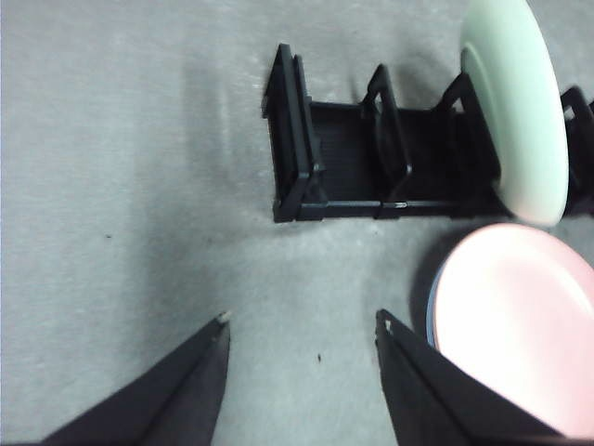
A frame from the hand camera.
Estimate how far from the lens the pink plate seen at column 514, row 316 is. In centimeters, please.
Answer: 37.5 centimeters
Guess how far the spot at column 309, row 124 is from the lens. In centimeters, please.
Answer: 30.1 centimeters
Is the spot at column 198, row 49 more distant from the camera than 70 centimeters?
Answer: nope
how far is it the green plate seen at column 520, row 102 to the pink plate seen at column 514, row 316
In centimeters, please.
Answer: 19.6 centimeters
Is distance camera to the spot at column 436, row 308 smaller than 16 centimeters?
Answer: nope
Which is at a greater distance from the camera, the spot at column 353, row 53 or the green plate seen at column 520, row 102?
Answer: the spot at column 353, row 53
